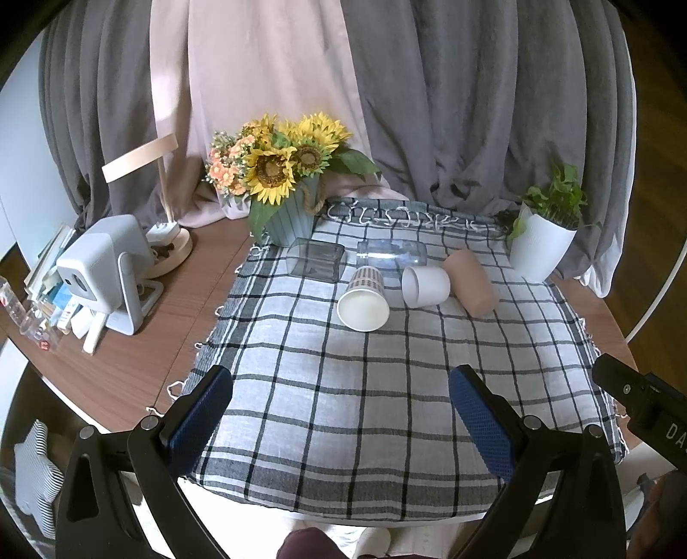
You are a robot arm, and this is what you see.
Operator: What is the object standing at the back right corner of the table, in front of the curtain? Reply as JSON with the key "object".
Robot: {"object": "potted plant"}
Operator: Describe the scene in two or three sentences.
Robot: A wooden table partly covered by a checked cloth stands in front of grey and pale pink curtains, with several cups and clear containers lying on their sides on the cloth. Flowers and a leafy plant stand towards the back, and a lamp and various other items are on the left. The dark jaws of a gripper reach in from the bottom of the view.
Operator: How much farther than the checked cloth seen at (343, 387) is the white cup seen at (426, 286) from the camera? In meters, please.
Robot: 0.060m
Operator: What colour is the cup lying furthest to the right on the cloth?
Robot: Light brown
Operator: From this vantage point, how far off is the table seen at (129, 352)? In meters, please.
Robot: 0.352m
